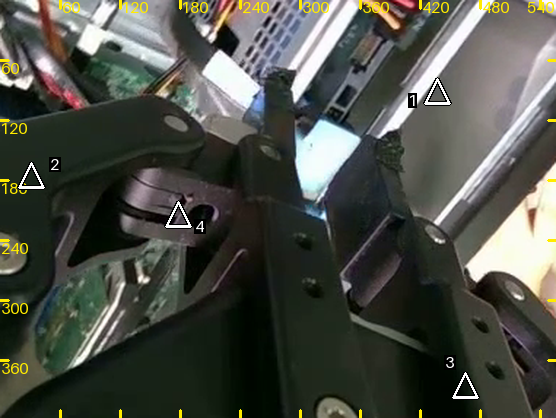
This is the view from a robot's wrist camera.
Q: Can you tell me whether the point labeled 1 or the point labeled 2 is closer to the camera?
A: point labeled 2
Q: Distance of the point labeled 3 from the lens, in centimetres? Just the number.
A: 8.0
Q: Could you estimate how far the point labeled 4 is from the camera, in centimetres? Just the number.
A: 11.3
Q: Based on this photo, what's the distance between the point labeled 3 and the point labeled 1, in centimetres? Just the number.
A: 21.4
